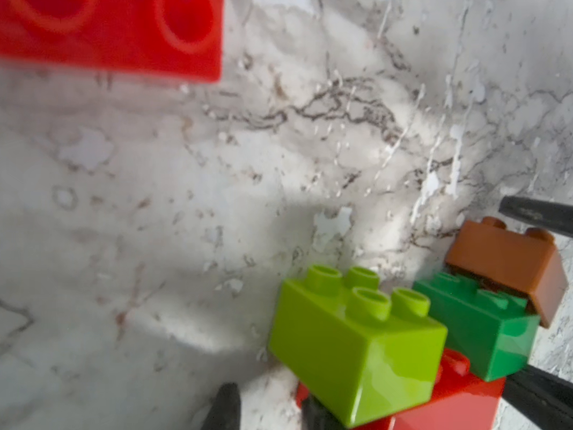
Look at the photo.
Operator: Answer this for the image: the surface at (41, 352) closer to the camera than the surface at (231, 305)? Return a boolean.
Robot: true
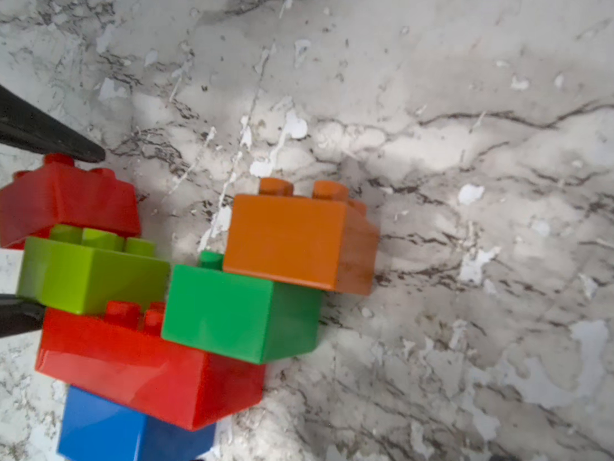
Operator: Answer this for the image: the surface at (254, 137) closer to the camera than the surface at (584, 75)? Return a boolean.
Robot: false
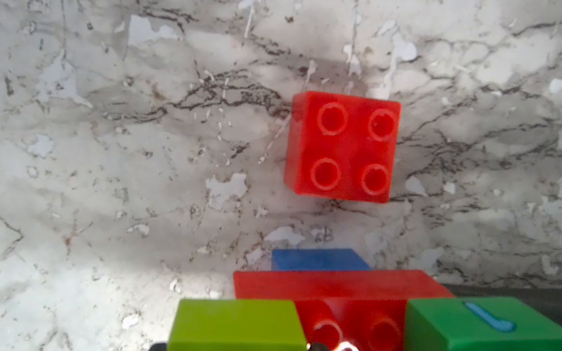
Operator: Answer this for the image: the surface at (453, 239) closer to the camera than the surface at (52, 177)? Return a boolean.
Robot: false
